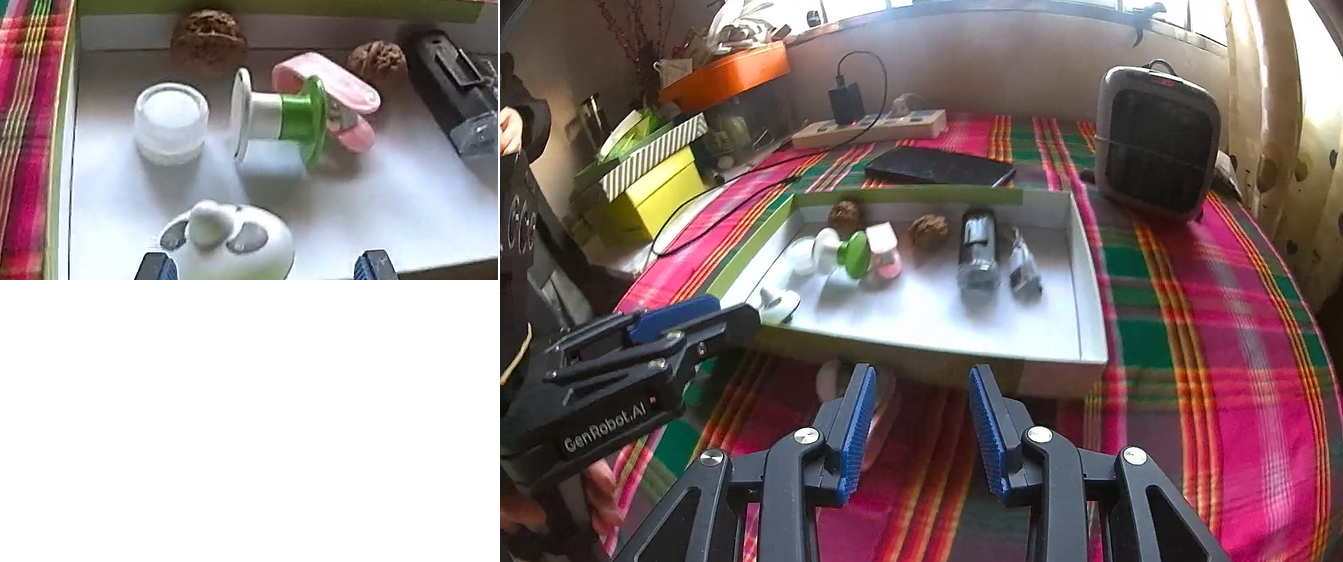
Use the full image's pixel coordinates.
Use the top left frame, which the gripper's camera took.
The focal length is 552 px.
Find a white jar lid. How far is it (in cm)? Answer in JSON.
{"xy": [170, 118], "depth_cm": 19.5}
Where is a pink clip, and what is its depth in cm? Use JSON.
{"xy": [340, 89], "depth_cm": 21.1}
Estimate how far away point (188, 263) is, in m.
0.15
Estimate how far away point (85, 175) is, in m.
0.19
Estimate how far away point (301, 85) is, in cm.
22.0
